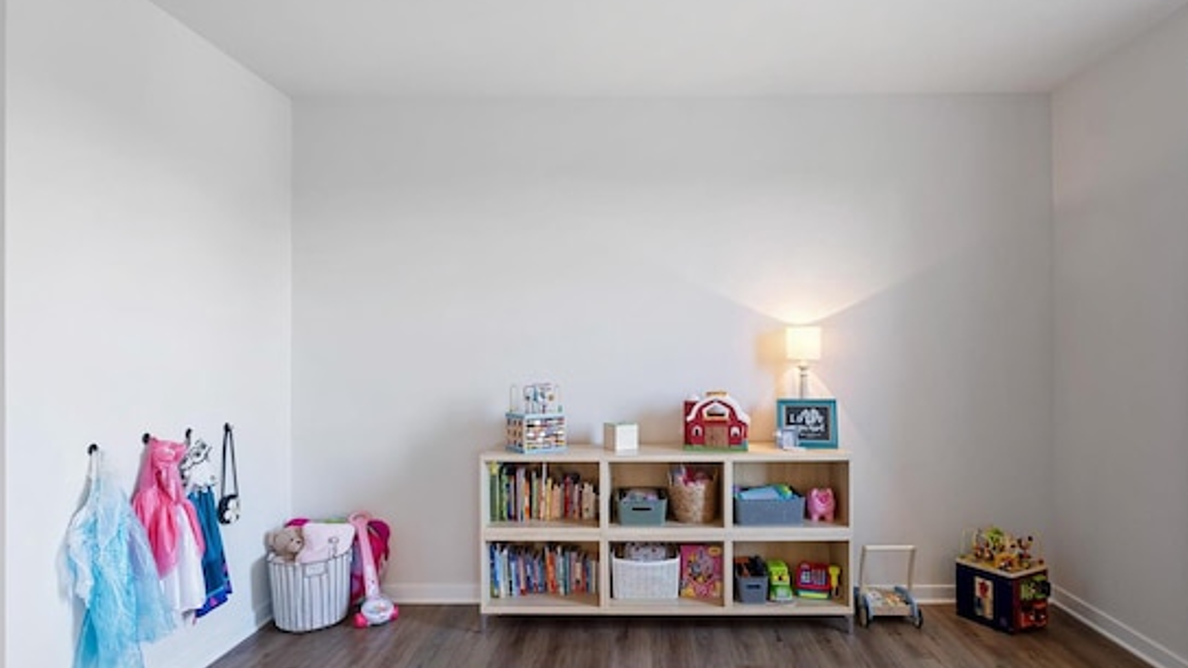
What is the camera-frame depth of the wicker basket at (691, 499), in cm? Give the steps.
Opposite edges: (668, 501), (716, 501)
Physical span parallel to the image plane ~ 23.1 cm
Apparent span = 716 - 668 = 48 px
Focal length ~ 700 px
Distance = focal length * physical span / apparent span = 700 * 23.1 / 48 = 336.9 cm
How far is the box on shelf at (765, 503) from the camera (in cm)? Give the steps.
Opposite edges: (733, 505), (805, 505)
Physical span parallel to the image plane ~ 34.5 cm
Apparent span = 805 - 733 = 72 px
Distance = focal length * physical span / apparent span = 700 * 34.5 / 72 = 335.4 cm
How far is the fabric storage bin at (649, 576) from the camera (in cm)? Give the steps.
Opposite edges: (611, 579), (679, 579)
Physical span parallel to the image plane ~ 32.9 cm
Apparent span = 679 - 611 = 68 px
Distance = focal length * physical span / apparent span = 700 * 32.9 / 68 = 338.7 cm
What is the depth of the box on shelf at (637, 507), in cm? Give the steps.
Opposite edges: (614, 507), (667, 507)
Physical span parallel to the image plane ~ 26.1 cm
Apparent span = 667 - 614 = 53 px
Distance = focal length * physical span / apparent span = 700 * 26.1 / 53 = 344.7 cm
